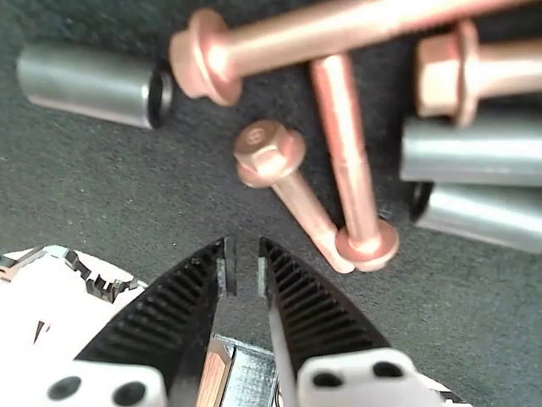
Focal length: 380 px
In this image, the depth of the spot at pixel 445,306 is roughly 15 cm.
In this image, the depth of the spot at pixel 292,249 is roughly 16 cm.
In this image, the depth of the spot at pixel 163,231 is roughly 18 cm.
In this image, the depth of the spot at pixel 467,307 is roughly 15 cm.
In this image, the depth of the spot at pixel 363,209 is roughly 11 cm.
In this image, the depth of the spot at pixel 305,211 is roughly 13 cm.
